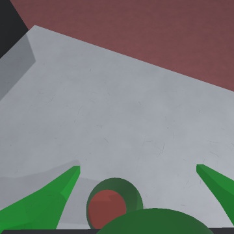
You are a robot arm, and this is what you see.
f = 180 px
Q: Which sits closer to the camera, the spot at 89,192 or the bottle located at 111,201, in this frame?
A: bottle located at 111,201
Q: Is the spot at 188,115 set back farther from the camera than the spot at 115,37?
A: Nope
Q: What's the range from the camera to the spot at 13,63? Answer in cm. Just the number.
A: 46.2
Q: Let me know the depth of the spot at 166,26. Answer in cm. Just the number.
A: 154.5
